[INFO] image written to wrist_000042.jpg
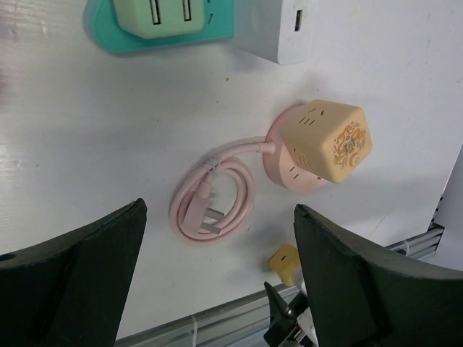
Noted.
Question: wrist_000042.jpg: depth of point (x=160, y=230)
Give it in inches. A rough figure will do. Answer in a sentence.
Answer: Point (x=160, y=230) appears at a camera distance of 11 inches.

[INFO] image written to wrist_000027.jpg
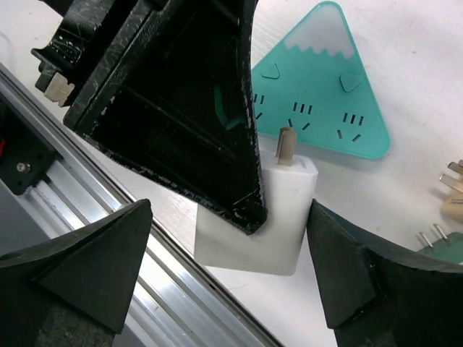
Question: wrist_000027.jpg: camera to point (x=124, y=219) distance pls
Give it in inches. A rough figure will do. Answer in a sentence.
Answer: The camera sees point (x=124, y=219) at a depth of 5 inches.

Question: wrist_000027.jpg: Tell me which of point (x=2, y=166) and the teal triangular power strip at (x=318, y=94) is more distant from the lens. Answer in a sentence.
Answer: Of point (x=2, y=166) and the teal triangular power strip at (x=318, y=94), the one with the larger depth is point (x=2, y=166).

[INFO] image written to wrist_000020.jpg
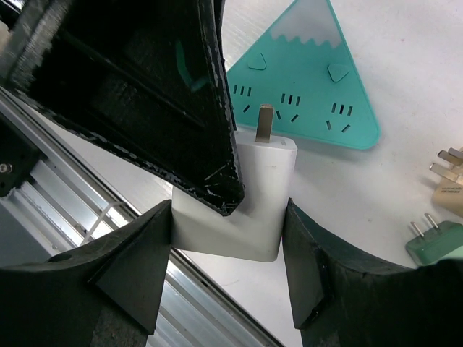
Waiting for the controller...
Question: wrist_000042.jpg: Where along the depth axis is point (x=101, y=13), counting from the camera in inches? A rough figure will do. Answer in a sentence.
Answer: The distance from the camera to point (x=101, y=13) is 7 inches.

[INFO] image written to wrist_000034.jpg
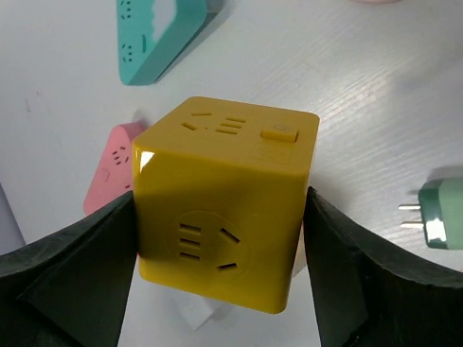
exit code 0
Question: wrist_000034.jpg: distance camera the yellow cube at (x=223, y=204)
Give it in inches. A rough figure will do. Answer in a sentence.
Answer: Measured from the camera, the yellow cube at (x=223, y=204) is 5 inches away.

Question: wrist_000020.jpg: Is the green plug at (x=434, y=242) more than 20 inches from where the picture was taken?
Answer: No.

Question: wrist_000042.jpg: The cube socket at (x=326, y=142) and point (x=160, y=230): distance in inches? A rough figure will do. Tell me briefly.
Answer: Straight-line distance, the cube socket at (x=326, y=142) to point (x=160, y=230): 7 inches.

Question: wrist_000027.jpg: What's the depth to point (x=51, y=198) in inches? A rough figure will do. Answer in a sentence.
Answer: Point (x=51, y=198) is at a depth of 13 inches.

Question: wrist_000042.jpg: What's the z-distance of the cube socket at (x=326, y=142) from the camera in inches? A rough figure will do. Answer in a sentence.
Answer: The cube socket at (x=326, y=142) sits 9 inches from the camera.

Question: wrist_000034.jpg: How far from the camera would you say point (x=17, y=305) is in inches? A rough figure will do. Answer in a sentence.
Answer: The range from the camera to point (x=17, y=305) is 3 inches.

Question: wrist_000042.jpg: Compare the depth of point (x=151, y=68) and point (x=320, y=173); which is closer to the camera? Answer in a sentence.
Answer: The nearer to the camera, of point (x=151, y=68) and point (x=320, y=173), is point (x=151, y=68).

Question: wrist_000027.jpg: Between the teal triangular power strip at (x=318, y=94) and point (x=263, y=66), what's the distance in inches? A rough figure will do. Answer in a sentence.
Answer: The distance of the teal triangular power strip at (x=318, y=94) from point (x=263, y=66) is about 2 inches.

